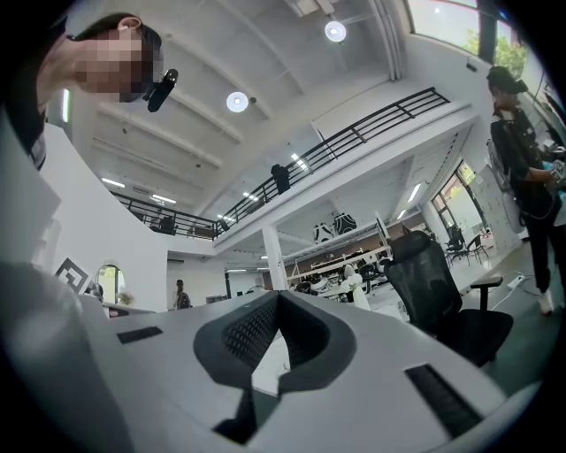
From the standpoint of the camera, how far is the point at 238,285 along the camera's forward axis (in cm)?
638.5

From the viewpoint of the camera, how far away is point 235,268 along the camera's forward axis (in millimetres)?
6147

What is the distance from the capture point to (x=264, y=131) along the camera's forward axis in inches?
158.75

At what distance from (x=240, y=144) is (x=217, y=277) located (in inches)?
214.31

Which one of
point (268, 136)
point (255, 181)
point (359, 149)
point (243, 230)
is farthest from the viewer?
point (255, 181)

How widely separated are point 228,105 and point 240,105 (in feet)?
0.910

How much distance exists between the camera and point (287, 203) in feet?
8.802

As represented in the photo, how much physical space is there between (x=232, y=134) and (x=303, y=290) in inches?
214.36

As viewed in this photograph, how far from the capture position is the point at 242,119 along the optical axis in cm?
401.2

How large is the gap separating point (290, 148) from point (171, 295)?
718.0 cm

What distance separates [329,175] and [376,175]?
1073mm

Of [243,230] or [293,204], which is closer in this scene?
[293,204]

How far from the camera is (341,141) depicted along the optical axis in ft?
7.966

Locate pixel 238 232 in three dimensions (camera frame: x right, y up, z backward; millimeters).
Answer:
(-1199, -204, -3493)

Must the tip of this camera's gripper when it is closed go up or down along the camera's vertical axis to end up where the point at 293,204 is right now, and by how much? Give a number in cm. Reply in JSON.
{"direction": "up", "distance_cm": 44.6}

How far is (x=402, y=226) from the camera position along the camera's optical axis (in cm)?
163.5

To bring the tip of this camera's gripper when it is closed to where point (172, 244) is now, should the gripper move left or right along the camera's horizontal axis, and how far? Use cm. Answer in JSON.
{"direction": "left", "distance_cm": 322.4}

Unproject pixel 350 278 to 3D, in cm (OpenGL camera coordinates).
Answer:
(36.3, -28.6, -63.8)

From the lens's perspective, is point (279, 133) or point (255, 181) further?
point (255, 181)

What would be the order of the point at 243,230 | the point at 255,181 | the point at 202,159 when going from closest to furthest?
1. the point at 243,230
2. the point at 202,159
3. the point at 255,181

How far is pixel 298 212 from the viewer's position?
2.663m

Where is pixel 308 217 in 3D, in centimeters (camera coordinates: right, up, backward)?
(68.8, 20.2, -353.9)

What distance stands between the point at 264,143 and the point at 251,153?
603 mm

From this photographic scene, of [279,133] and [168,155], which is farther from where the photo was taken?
[168,155]

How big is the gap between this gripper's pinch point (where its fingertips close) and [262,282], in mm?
7949

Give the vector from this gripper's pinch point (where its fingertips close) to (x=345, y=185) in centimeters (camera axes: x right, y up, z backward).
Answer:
(107.4, 72.4, -199.0)

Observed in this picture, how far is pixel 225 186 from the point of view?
479.4 centimetres
